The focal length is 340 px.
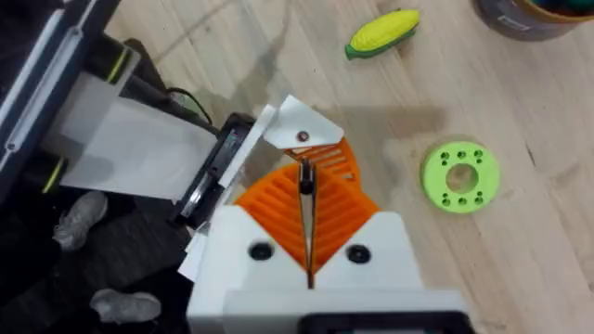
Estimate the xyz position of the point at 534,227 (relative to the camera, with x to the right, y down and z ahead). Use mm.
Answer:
(294, 83, 427)

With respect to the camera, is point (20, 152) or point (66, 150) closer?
point (20, 152)

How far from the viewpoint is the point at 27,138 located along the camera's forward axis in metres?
0.148

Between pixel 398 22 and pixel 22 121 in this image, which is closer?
pixel 22 121

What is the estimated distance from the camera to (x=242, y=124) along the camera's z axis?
253 mm

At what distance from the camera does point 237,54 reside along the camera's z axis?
0.436 meters

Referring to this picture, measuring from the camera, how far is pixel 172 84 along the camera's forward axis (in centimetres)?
45.1

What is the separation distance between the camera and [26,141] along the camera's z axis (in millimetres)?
148

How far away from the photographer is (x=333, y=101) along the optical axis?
0.431m

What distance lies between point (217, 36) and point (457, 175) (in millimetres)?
351

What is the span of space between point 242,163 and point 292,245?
5.47 inches

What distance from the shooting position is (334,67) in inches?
16.75

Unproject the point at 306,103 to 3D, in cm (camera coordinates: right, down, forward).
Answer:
(0.7, -7.6, 43.5)

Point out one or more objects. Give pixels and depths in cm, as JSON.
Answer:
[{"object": "yellow vegetable", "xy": [382, 33], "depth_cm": 38.4}, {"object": "brown bucket", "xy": [524, 17], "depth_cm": 33.0}]

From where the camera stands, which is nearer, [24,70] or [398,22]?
[24,70]

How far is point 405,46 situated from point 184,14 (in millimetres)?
283

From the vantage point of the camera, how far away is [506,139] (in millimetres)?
416

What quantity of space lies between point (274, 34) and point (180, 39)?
124 millimetres
